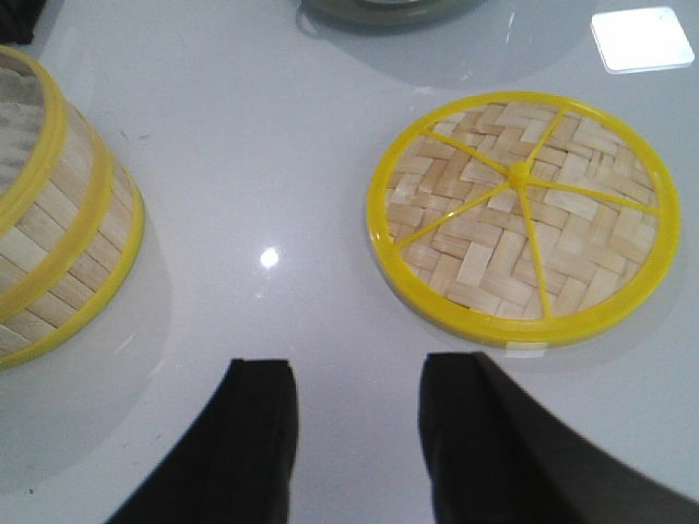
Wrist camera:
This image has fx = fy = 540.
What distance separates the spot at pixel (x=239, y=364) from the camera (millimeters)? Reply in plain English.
I'd say 107 millimeters.
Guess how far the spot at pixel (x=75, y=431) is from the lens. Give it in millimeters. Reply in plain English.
Depth: 375 millimeters.
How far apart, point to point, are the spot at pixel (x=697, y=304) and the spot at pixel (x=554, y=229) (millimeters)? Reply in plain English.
Around 108 millimeters.
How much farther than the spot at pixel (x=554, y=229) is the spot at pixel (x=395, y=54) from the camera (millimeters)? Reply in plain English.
155 millimeters behind.
